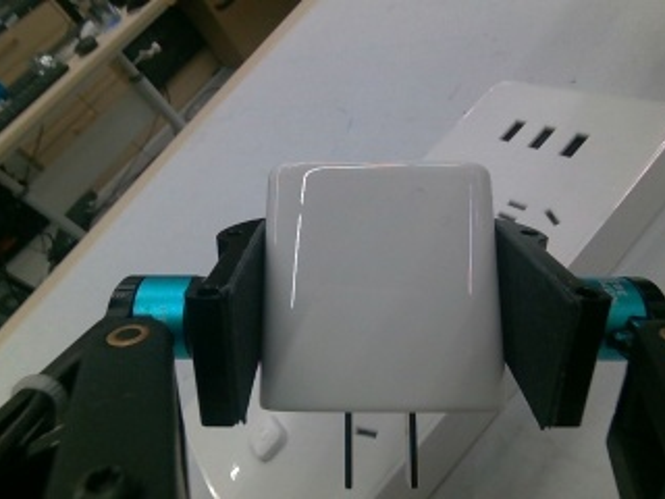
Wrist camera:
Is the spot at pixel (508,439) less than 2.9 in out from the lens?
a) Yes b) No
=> b
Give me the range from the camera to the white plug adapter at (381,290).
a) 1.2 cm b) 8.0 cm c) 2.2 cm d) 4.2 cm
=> b
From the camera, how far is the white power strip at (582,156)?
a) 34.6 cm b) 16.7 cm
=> b
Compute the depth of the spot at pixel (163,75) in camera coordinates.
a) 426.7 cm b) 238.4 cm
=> b
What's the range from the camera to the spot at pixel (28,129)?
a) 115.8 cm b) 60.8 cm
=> a
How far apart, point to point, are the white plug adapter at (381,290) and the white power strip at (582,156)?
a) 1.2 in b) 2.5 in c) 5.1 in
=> c
